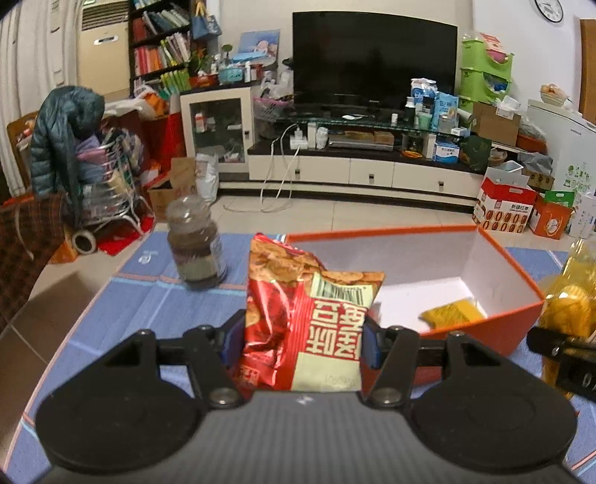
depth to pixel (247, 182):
1565 mm
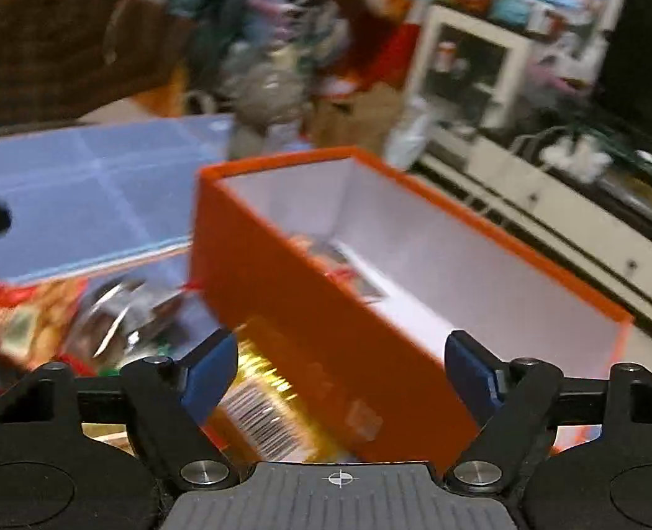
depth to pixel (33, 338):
242 mm
